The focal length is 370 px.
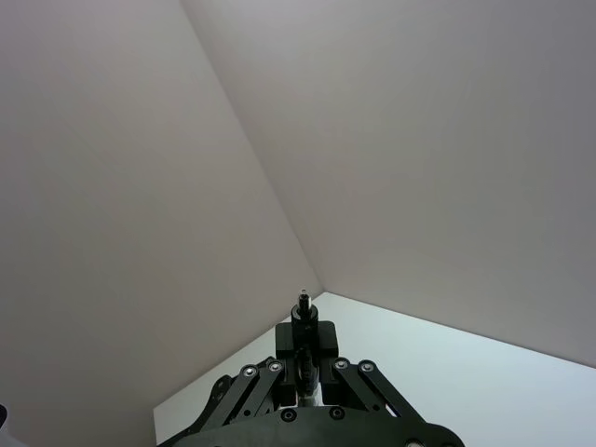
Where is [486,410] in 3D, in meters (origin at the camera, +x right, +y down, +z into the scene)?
(0.225, 0.220, 0.428)

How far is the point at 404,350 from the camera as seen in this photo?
23.43 inches

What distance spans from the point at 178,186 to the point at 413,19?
1.922 ft

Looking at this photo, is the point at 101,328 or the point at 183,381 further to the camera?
the point at 183,381

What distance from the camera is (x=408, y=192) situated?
52.0 cm

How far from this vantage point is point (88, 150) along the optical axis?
72.5 cm

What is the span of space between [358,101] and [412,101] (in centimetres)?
9.4

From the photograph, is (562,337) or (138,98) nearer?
(562,337)

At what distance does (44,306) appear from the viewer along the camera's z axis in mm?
711

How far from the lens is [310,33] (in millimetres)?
518

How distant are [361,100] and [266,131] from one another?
12.42 inches

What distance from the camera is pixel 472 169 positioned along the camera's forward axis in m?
0.415

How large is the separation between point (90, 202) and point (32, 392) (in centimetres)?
39.0

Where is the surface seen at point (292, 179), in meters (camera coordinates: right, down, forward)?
(-0.006, -0.097, 0.795)

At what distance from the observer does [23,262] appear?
69.1 cm

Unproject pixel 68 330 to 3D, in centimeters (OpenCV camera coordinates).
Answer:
(-45.8, 21.4, 73.3)

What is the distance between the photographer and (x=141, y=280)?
0.786 m

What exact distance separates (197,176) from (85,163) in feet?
0.729

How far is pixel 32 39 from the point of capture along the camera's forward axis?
2.207 ft

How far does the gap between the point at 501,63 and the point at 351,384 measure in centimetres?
33.5

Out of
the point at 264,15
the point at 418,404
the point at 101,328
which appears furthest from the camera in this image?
the point at 101,328

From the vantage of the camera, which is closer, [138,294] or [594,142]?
[594,142]

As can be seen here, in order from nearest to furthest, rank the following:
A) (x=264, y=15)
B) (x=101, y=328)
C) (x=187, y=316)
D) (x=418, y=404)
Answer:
1. (x=418, y=404)
2. (x=264, y=15)
3. (x=101, y=328)
4. (x=187, y=316)
